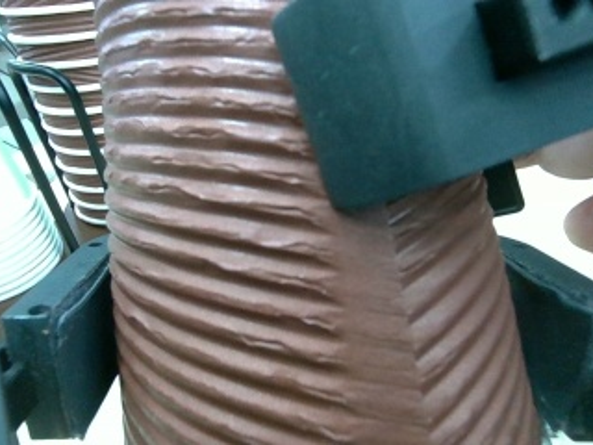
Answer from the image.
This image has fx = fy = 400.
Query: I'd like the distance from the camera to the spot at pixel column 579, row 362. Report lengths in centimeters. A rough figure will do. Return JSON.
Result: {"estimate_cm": 7}
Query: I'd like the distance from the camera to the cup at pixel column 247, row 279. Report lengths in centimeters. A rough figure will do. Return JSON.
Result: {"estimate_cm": 5}
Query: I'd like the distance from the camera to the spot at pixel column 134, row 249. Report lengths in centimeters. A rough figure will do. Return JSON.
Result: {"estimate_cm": 6}
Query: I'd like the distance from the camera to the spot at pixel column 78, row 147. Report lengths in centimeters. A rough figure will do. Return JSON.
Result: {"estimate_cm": 25}
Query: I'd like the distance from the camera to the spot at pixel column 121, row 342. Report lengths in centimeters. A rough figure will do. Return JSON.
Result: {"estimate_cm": 7}
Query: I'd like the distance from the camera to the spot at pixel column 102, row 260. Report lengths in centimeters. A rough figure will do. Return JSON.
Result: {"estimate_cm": 8}
